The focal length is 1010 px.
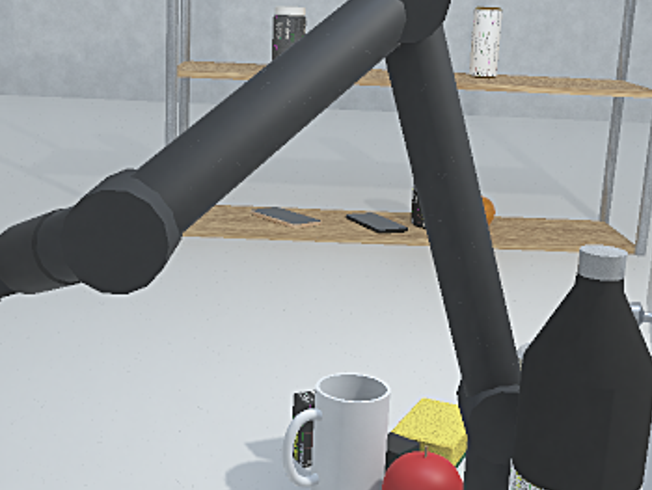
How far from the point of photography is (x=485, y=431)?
30.14 inches

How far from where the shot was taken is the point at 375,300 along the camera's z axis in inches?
61.58

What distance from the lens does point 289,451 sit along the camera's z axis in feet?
2.967

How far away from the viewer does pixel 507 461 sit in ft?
2.531

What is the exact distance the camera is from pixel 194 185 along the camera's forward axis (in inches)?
23.14

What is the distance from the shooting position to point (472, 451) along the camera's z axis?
793 millimetres

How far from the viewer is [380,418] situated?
0.912 m

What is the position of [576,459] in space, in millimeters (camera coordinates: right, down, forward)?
(161, 138, 651)

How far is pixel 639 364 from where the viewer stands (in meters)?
0.648

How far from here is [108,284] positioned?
0.560m
